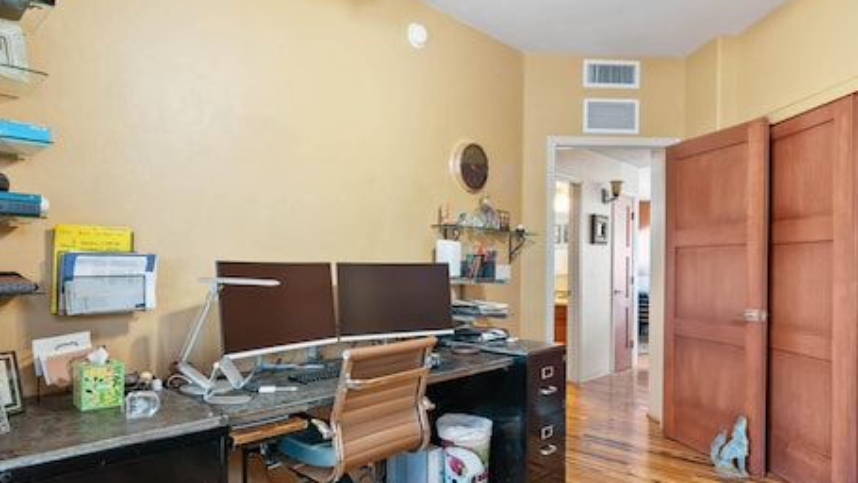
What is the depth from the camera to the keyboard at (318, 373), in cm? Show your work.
Edge pixels: (289, 376), (341, 368)
True span across the view ≈ 21.5 cm
Span in pixels = sqrt((341 - 289)^2 + (376 - 368)^2) = 53 px
Focal length ≈ 560 px
Distance from the camera = focal length * true span / span in pixels = 560 * 21.5 / 53 = 227.2 cm
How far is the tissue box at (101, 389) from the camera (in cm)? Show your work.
Edge pixels: (72, 385), (124, 385)
True span across the view ≈ 16.0 cm
Span in pixels = 124 - 72 = 52 px
Distance from the camera = focal length * true span / span in pixels = 560 * 16.0 / 52 = 172.3 cm
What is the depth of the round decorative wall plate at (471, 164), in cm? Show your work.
Edge pixels: (471, 142), (471, 193)
True span across the view ≈ 32.6 cm
Span in pixels = 193 - 142 = 51 px
Distance from the camera = focal length * true span / span in pixels = 560 * 32.6 / 51 = 358.0 cm
